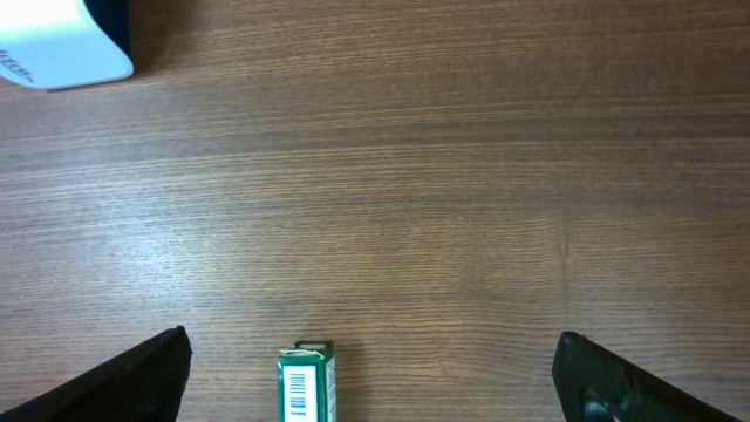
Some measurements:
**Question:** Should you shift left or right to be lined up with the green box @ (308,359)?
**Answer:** Left

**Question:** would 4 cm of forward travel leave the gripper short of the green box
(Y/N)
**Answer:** Y

